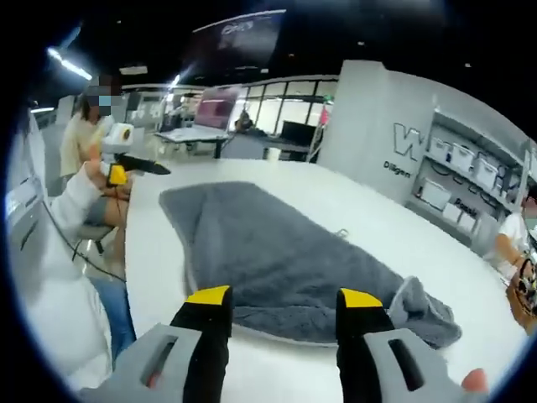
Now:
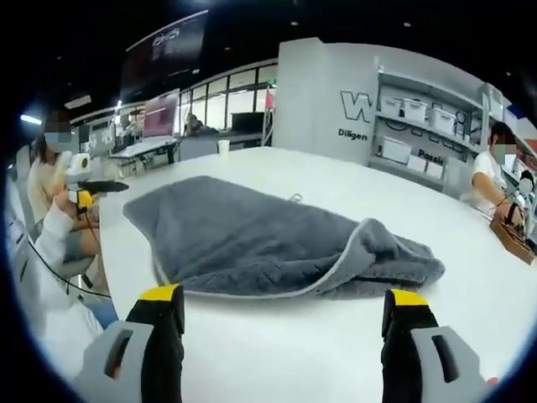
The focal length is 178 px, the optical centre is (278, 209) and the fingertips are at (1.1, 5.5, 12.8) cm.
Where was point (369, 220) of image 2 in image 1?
[411, 278]
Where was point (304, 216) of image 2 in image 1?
[351, 256]
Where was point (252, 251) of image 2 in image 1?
[298, 287]
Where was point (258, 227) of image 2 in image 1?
[308, 260]
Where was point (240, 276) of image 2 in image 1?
[286, 318]
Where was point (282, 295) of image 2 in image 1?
[324, 344]
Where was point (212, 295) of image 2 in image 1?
[253, 331]
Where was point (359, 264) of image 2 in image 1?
[395, 321]
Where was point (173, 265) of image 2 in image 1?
[209, 283]
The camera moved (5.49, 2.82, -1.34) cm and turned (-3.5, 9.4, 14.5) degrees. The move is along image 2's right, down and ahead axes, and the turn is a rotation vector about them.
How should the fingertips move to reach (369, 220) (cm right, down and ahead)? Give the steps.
Same point in image 1: (411, 278)
Lens distortion: too large to triangulate
Depth ≈ 25.5 cm
Right of the camera ≈ 14.4 cm
Down from the camera ≈ 1.7 cm
From the fingertips = (right, down, depth) − fingertips = (14.4, 1.7, 25.5) − (1.1, 5.5, 12.8) = (13.3, -3.8, 12.7) cm
Between the fingers? no
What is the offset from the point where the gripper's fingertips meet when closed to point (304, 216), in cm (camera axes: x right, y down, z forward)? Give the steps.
Same point in image 1: (351, 256)
Lens distortion: too large to triangulate
Depth ≈ 37.1 cm
Right of the camera ≈ 5.6 cm
Down from the camera ≈ 1.5 cm
From the fingertips = (right, down, depth) − fingertips = (5.6, 1.5, 37.1) − (1.1, 5.5, 12.8) = (4.5, -4.0, 24.3) cm
Between the fingers? no
